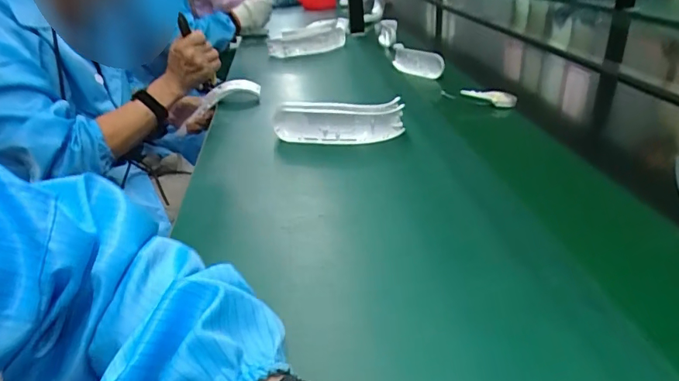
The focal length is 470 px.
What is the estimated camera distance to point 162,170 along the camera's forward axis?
3.129ft

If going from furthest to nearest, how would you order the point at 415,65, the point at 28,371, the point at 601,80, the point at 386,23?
1. the point at 601,80
2. the point at 386,23
3. the point at 415,65
4. the point at 28,371

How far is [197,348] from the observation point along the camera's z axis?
21.8cm

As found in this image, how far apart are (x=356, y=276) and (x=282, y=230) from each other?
4.25 inches

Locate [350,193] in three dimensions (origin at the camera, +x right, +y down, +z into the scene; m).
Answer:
(0.013, 0.004, 0.550)

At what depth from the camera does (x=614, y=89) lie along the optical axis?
71.75 inches

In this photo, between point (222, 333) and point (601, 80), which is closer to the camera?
point (222, 333)

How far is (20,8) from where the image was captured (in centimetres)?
71.5

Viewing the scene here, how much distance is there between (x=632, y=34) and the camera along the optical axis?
170.8 cm

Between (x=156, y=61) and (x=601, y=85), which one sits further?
(x=601, y=85)

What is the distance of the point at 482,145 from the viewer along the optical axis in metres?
0.648

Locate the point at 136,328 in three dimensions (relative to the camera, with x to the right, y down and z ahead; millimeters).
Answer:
(-104, 71, 240)

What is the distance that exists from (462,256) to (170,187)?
0.685 meters

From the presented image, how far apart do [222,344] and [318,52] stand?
3.669ft

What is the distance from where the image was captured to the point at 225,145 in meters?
0.741

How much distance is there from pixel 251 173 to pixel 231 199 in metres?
0.051

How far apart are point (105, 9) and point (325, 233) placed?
801mm

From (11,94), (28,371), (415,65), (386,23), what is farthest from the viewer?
(386,23)

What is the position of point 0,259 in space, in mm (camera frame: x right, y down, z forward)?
(-170, 35, 236)

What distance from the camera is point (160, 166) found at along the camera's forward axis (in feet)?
3.173

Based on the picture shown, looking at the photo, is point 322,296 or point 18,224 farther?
point 322,296

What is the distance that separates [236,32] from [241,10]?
101 mm

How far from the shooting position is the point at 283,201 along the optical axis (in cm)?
57.7
